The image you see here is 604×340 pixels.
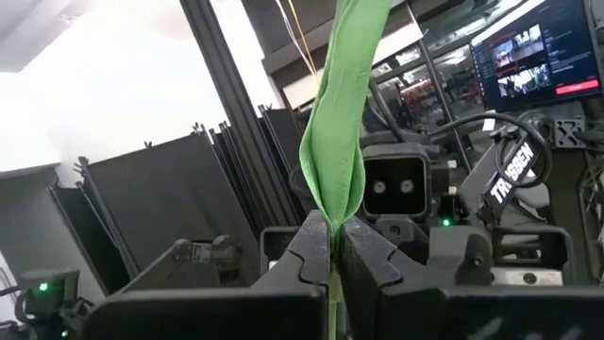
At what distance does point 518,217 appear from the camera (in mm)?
904

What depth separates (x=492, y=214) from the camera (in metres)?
0.308

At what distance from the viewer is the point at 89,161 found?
1800mm

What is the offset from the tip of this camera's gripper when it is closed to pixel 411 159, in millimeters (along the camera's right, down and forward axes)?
(59, -26, 97)

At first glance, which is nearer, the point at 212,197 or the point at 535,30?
the point at 535,30

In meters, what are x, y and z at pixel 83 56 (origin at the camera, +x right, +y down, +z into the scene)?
(-1.831, -0.928, 2.455)

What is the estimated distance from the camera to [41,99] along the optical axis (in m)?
2.537

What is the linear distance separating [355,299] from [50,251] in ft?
10.290

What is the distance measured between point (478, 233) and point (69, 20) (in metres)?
3.292

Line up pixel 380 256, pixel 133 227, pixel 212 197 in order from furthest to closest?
pixel 212 197 → pixel 133 227 → pixel 380 256

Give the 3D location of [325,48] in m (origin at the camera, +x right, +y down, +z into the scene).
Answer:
(0.187, -1.328, 3.327)

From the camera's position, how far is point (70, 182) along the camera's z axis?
2.169 metres

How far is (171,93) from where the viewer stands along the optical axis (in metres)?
2.408

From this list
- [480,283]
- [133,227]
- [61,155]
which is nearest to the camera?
[480,283]

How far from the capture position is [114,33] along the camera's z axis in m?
2.424

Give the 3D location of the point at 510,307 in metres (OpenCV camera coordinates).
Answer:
(0.024, 0.016, 0.035)

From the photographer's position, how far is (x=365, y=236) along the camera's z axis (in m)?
0.082

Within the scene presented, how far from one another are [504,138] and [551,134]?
0.066 metres

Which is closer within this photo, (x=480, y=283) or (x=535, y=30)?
(x=480, y=283)

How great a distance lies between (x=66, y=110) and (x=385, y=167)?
313.3 centimetres

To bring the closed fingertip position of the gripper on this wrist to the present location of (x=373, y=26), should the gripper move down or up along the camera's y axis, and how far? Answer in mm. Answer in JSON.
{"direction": "up", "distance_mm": 61}

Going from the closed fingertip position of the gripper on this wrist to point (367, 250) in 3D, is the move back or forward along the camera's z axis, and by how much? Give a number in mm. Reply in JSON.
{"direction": "back", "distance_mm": 35}

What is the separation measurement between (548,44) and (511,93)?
0.789ft

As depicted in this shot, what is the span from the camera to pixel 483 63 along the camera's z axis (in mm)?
1173

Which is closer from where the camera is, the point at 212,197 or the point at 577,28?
the point at 577,28

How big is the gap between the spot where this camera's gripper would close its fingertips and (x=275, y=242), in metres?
0.118

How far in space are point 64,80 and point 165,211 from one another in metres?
1.551
